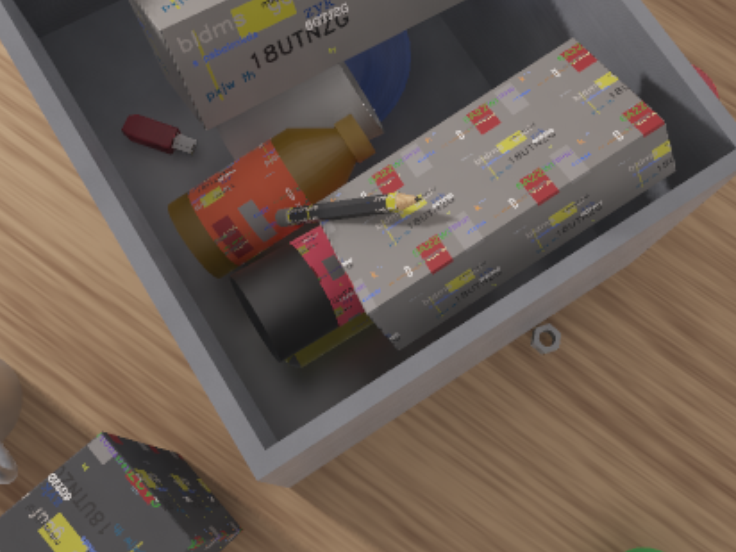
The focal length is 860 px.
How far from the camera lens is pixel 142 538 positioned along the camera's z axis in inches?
15.94

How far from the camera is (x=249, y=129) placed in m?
0.57

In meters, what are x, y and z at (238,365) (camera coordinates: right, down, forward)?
(-0.090, 0.062, 0.617)

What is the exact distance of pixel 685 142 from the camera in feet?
1.55

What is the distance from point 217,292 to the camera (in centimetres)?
63.0

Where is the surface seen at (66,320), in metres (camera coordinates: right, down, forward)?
(-0.210, 0.031, 0.625)

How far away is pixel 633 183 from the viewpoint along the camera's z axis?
431 millimetres

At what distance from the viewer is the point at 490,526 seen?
0.60 meters

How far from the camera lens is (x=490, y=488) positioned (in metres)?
0.60

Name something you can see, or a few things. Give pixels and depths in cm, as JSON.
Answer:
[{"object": "plug", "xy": [158, 134], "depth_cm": 64.5}, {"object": "box", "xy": [497, 190], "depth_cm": 43.0}, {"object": "pencil", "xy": [345, 209], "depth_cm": 45.5}]

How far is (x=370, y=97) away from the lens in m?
0.66
